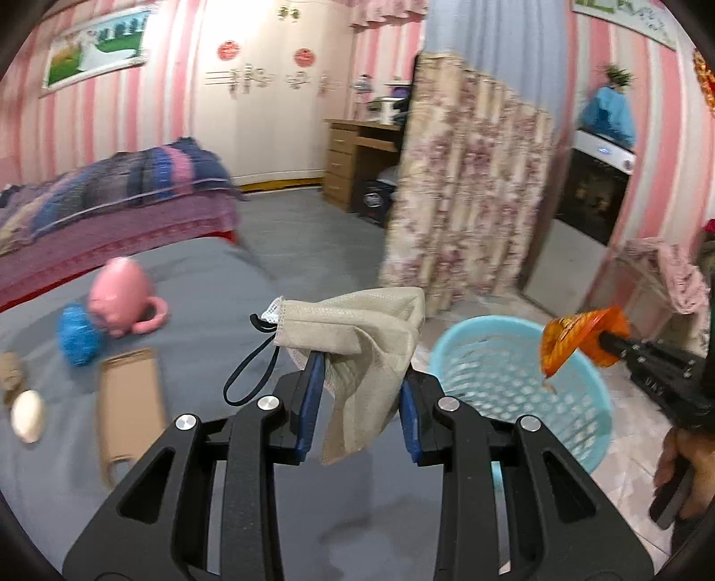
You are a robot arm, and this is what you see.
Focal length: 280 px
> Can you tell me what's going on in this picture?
In a bedroom with striped walls, a black gripper holds up a piece of fabric over a grey surface with a few small objects on it, while a second gripper on the right holds a crinkly orange item near a round turquoise basket.
> How far from the camera would you say the surface at (474, 267) is in cm? No need to be exact.
about 107 centimeters
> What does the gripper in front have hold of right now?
a limp beige cloth item with a black cord
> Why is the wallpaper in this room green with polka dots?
The wallpaper isn't green with polka dots; it has pink and white vertical stripes.
> The spot seen at (201, 286) or the limp beige woven mask seen at (358, 326): which one is farther away from the camera?
the spot seen at (201, 286)
> Tell me the distance from the viewpoint to the surface at (428, 445). Answer in cm. No need to be exact.
about 6 centimeters
